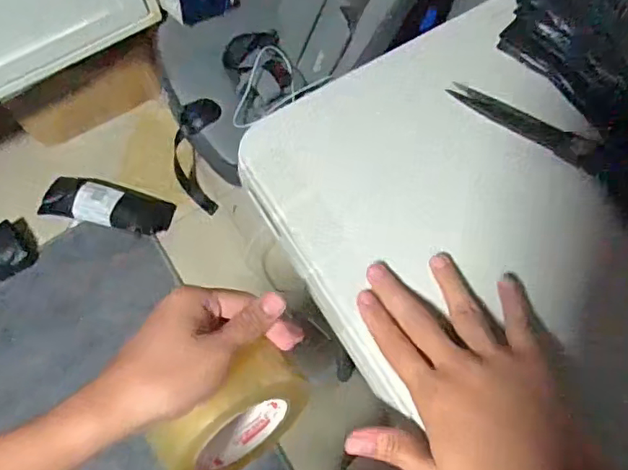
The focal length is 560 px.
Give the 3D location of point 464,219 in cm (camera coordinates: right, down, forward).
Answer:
(12.1, -1.2, 45.5)

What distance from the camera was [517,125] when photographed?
0.449 metres

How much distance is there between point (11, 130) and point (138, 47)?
368mm

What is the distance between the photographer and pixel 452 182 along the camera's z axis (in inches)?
18.09

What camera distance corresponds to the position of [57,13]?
1059 millimetres

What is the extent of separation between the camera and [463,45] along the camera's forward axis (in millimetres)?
476

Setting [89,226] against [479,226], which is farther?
[89,226]

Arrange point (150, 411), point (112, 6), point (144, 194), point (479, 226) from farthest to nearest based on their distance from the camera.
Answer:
point (144, 194)
point (112, 6)
point (479, 226)
point (150, 411)

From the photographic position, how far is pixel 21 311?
1.211 meters

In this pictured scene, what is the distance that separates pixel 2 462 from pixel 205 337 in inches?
4.98

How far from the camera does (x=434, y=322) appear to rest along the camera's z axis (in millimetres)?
371

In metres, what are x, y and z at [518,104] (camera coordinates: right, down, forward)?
(0.164, -0.105, 0.452)

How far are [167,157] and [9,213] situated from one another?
1.528ft

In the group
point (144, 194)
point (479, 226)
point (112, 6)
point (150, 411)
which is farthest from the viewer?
point (144, 194)

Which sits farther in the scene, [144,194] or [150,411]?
[144,194]

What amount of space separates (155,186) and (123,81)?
1.009ft

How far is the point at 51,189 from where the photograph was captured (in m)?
1.325

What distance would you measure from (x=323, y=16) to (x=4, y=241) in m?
0.862

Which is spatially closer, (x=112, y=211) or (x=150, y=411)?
(x=150, y=411)

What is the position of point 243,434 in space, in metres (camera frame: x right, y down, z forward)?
(-0.055, 0.157, 0.445)

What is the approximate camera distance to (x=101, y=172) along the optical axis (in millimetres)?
1460

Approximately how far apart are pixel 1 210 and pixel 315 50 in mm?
855

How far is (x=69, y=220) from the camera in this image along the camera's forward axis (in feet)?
4.221
